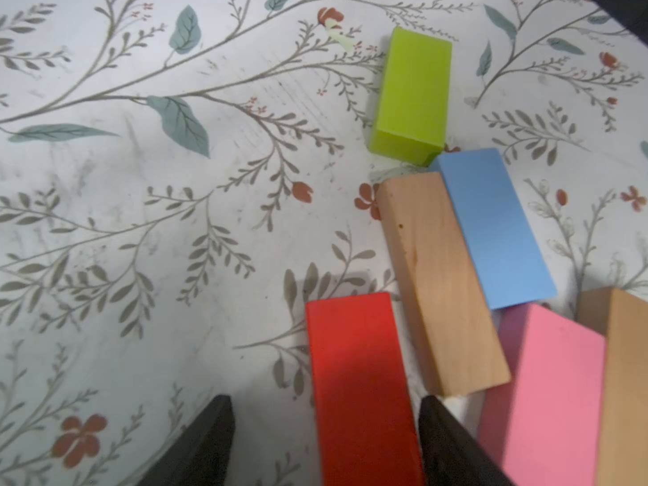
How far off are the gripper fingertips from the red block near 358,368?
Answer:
0.017 m
